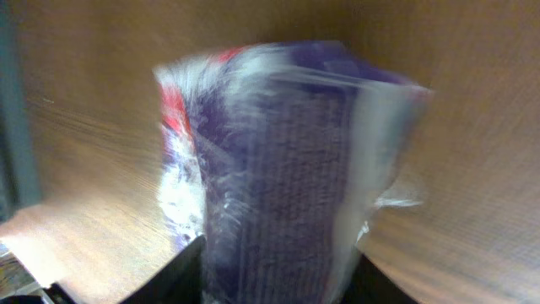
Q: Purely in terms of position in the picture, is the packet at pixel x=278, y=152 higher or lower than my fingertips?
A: higher
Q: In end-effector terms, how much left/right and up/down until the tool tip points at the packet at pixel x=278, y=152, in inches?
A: 0.1 right, then 1.4 up
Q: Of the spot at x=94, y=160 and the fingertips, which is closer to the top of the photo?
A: the spot at x=94, y=160
